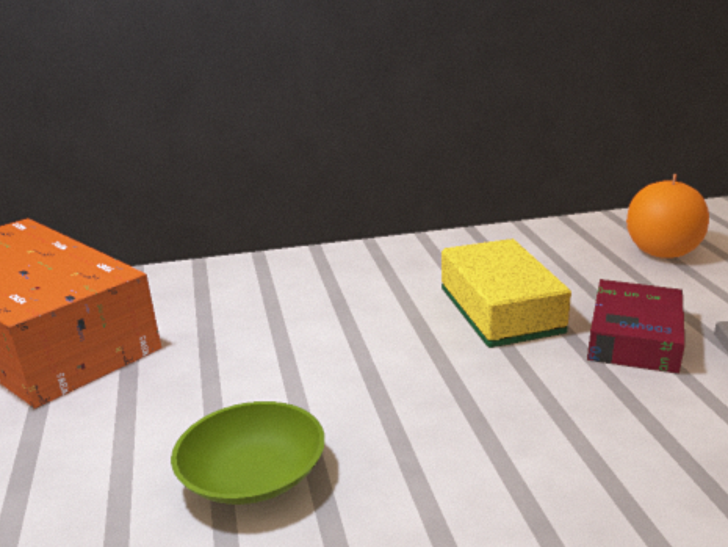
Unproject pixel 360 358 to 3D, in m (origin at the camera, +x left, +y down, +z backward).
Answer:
(0.001, 0.062, -0.537)

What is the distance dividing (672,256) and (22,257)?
0.536 metres

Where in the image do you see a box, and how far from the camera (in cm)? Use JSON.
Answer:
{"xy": [33, 307], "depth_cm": 49.4}

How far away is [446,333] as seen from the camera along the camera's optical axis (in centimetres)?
56.3

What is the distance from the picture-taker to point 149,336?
550 mm

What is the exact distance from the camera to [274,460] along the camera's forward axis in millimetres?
435

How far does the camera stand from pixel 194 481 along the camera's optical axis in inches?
16.24

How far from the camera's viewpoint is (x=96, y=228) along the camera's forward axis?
3.273ft

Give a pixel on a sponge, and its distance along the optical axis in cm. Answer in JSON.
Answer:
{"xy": [504, 292], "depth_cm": 53.7}

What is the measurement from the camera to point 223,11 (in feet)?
3.016

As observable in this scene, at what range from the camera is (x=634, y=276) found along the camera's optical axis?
0.636 m

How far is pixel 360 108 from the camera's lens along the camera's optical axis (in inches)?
39.52

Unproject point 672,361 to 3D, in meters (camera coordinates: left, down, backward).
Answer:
(-0.219, 0.062, -0.493)
